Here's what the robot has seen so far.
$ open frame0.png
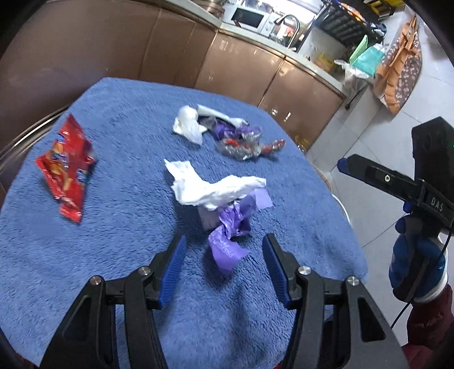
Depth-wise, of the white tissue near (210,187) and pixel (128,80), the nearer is the white tissue near (210,187).
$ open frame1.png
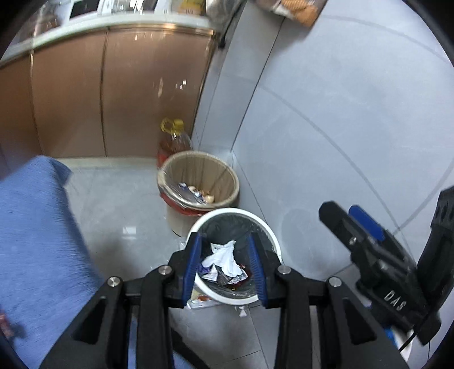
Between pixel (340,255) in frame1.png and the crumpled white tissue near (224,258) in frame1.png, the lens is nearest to pixel (340,255) in frame1.png.
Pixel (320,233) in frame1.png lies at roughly three hundred nineteen millimetres from the camera.
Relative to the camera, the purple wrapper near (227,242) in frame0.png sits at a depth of one hundred forty-three millimetres.
